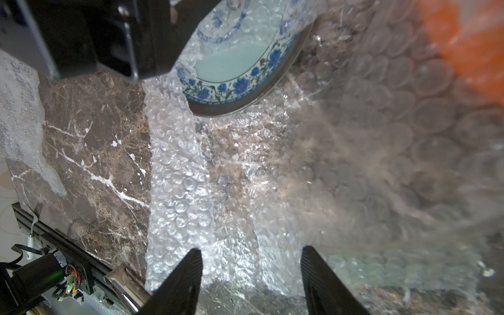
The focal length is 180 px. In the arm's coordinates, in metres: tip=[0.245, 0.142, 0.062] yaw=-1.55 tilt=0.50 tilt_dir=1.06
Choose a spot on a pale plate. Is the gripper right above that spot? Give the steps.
Pale plate: at (232, 68)
Spot straight below the gripper: (280, 209)
Offset right in the image ≈ -0.040 m
Offset up in the image ≈ 0.102 m
Image right, in the arm's axes = (cos(yaw), sin(yaw)) = (cos(-1.55), sin(-1.55)) = (0.021, -1.000)
Image up, in the arm's axes = (-sin(yaw), cos(yaw)) = (1.000, 0.021)
Move = offset right × image right + offset up × image up = -0.040 × (0.021, -1.000) + 0.102 × (1.000, 0.021) = (0.101, 0.042) m
New position = tip + move = (0.245, 0.142) + (0.101, 0.042) = (0.346, 0.184) m
Distance to move = √(0.101² + 0.042²) = 0.109 m
Lined up (within 0.02 m)? 0.109 ≥ 0.02, so no
